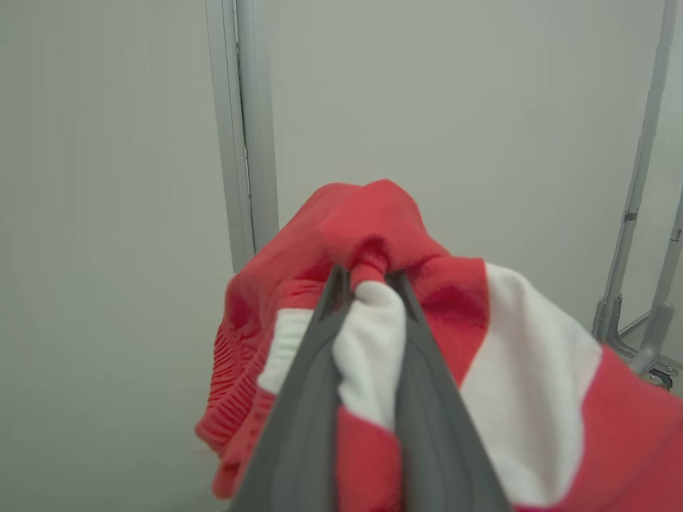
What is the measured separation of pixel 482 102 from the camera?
1.916 ft

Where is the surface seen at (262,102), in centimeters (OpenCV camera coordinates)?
(-10.1, -19.7, 45.1)

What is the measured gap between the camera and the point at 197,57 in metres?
0.408

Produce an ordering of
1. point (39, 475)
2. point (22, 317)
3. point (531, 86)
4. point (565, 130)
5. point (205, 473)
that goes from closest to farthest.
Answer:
1. point (22, 317)
2. point (39, 475)
3. point (205, 473)
4. point (531, 86)
5. point (565, 130)

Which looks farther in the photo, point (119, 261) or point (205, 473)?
point (205, 473)

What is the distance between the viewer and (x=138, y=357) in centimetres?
47.3

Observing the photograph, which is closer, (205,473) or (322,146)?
(322,146)

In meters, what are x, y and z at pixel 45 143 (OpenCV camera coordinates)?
(-0.306, -0.117, 0.374)

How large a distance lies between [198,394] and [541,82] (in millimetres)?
802

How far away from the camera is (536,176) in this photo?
0.694m

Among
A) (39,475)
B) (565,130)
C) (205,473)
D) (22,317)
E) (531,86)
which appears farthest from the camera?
(565,130)

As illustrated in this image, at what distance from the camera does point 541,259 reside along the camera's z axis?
0.781 metres

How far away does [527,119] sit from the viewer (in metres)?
0.637

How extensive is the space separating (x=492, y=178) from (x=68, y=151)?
638 mm

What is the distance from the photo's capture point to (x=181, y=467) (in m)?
0.541

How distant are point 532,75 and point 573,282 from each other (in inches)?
21.75

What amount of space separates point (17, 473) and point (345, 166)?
1.895 feet

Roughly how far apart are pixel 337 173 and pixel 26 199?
0.356 meters

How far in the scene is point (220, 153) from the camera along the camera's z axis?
447mm

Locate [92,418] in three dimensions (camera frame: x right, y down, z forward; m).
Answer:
(-0.318, 0.208, 0.468)

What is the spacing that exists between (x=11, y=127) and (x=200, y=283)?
25.1cm

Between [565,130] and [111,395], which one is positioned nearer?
[111,395]

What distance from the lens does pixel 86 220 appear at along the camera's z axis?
0.408 metres
